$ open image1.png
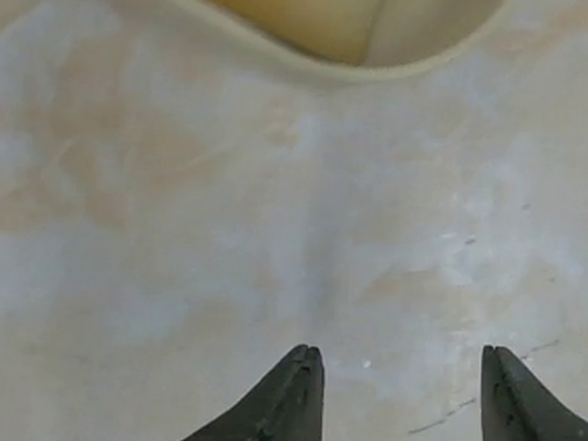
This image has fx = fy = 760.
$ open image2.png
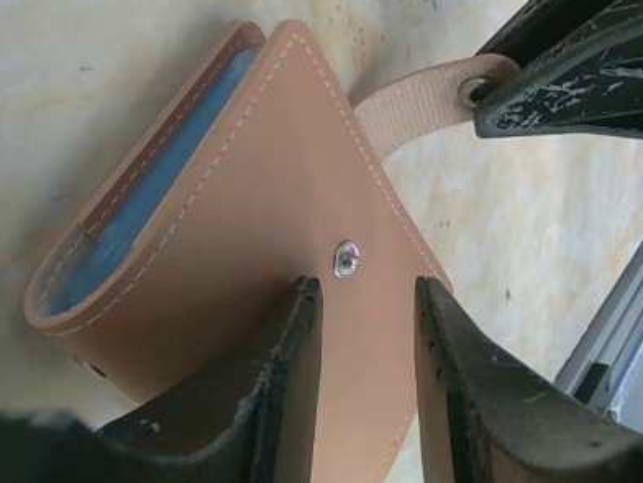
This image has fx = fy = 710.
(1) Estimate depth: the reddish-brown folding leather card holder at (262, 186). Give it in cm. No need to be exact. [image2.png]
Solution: 14
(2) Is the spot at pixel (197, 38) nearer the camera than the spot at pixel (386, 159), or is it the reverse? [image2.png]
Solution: spot at pixel (197, 38)
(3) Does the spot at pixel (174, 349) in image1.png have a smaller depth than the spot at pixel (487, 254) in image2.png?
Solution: yes
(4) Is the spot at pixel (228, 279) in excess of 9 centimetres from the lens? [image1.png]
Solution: yes
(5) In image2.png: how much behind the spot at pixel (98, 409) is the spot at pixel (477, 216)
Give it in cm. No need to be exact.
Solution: 13
